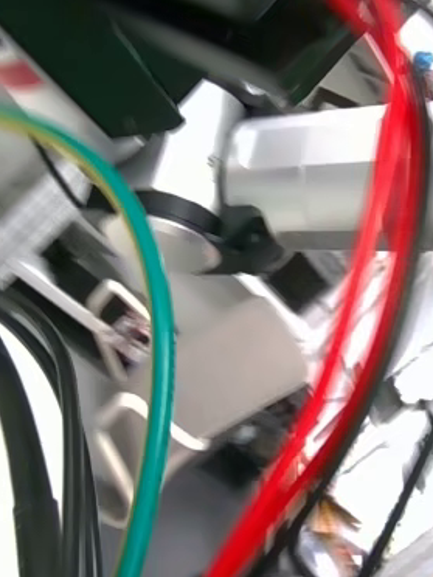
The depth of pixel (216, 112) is 44 centimeters.
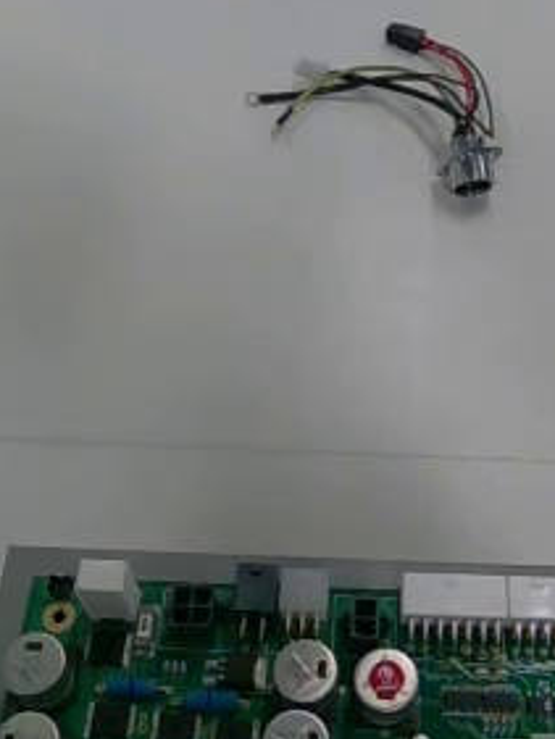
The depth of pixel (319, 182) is 64 centimeters.
